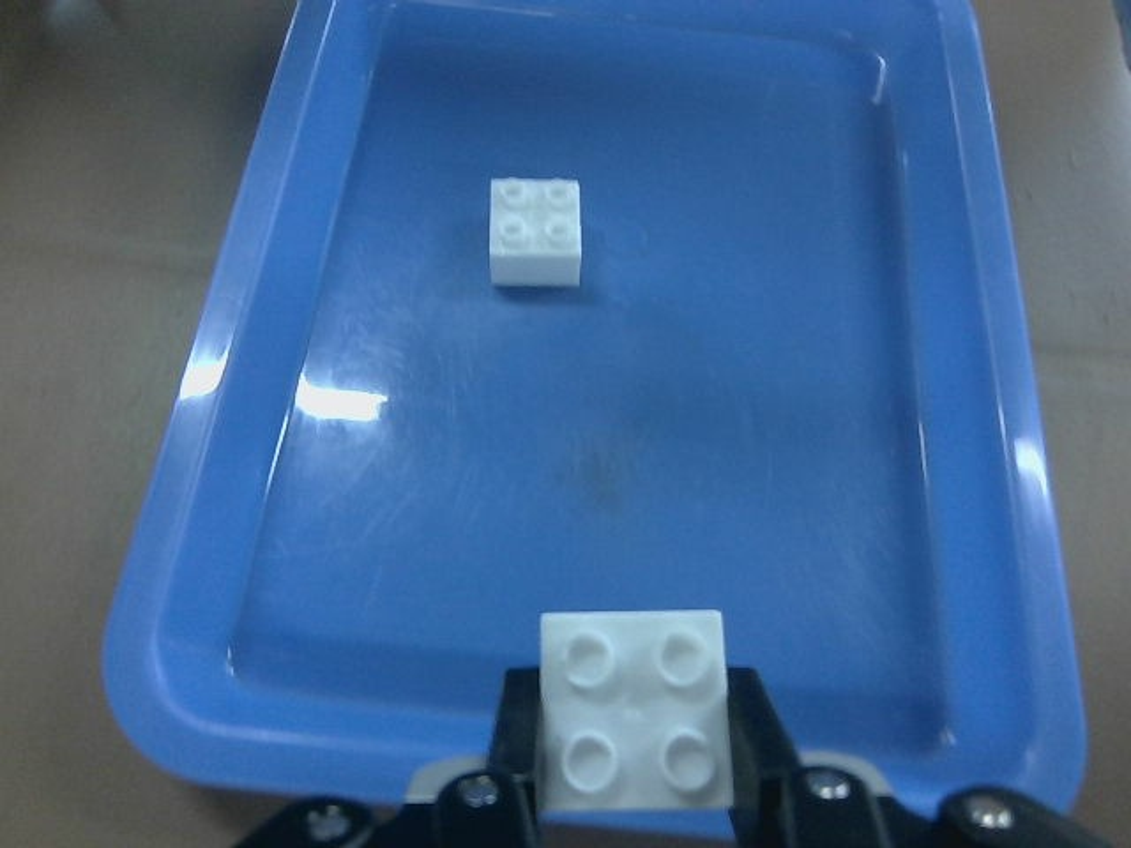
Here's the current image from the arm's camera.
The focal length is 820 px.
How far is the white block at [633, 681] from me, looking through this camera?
I'd say 13.7 centimetres.
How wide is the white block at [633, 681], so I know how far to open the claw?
About 3.0 centimetres.
